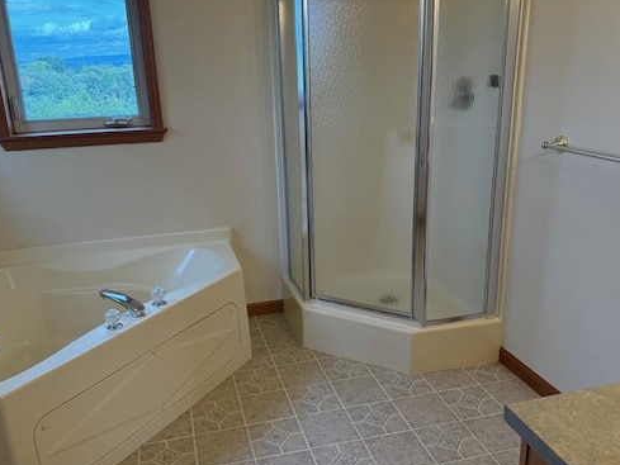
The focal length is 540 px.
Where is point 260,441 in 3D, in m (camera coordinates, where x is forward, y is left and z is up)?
(2.14, 0.20, -0.83)

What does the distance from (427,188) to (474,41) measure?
0.66 meters

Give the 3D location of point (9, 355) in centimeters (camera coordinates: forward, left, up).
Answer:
(246, 138, -56)

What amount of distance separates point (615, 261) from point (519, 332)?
2.24 ft

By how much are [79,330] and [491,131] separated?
2192 mm

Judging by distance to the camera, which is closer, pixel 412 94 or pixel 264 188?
pixel 412 94

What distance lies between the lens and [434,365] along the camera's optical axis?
2579mm

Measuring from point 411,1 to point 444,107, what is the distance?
504 mm

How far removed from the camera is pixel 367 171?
295 cm

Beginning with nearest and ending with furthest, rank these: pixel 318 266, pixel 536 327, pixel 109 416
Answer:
pixel 109 416, pixel 536 327, pixel 318 266

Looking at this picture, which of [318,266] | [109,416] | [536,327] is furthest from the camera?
[318,266]

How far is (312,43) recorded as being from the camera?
2534 millimetres

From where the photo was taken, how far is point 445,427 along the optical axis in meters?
2.19

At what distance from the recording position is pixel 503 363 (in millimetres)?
2619

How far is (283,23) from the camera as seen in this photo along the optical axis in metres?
2.69

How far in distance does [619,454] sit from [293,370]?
1.87 metres

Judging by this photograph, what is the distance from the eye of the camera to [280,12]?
2690 mm

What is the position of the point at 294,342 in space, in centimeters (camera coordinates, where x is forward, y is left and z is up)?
(289, 8, -59)

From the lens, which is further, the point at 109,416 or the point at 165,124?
the point at 165,124

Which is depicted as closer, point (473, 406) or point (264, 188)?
point (473, 406)

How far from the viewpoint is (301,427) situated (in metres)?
2.21

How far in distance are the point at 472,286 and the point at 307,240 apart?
33.2 inches

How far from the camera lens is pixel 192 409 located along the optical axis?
2.35m
